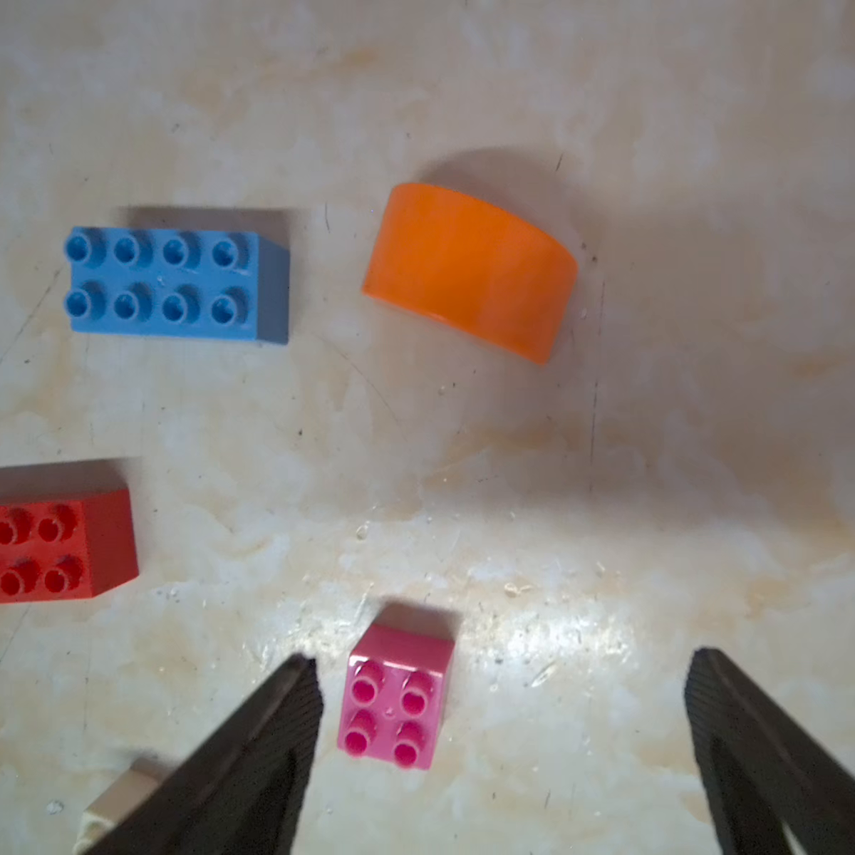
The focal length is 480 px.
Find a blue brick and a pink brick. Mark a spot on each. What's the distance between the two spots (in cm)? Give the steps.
Blue brick: pixel (153, 280), depth ~ 16.1 cm
Pink brick: pixel (400, 663), depth ~ 16.0 cm
Difference in the image plane ~ 14.6 cm
Depth difference = 16.1 - 16.0 = 0.1 cm
Distance = sqrt(difference in the image plane**2 + depth difference**2) = sqrt(14.6**2 + 0.1**2) = 14.6 cm
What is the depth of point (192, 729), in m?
0.187
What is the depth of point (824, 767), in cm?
6.5
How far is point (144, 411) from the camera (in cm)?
18.2
